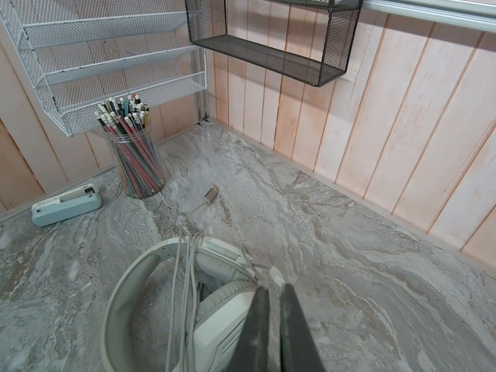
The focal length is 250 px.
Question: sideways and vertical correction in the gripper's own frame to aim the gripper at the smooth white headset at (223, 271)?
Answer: 2.5 in to the left and 7.4 in down

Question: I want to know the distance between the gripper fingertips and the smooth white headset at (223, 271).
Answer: About 10.3 in

